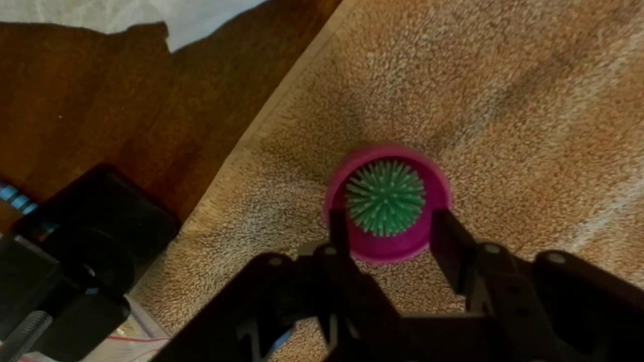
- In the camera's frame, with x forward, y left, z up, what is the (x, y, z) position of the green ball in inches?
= [6.5, -1.1, -0.1]
